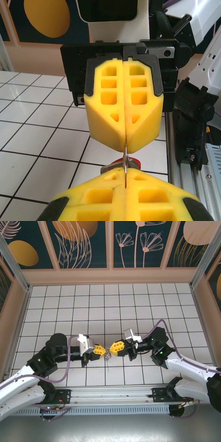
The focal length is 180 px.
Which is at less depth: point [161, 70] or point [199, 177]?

Point [161, 70]

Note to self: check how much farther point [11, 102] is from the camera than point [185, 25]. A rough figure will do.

About 15 inches

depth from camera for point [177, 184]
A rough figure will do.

About 14 inches

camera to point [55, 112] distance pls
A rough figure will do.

About 22 inches

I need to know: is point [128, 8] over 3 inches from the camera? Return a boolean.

True

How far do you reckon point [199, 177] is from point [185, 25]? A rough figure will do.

About 12 inches

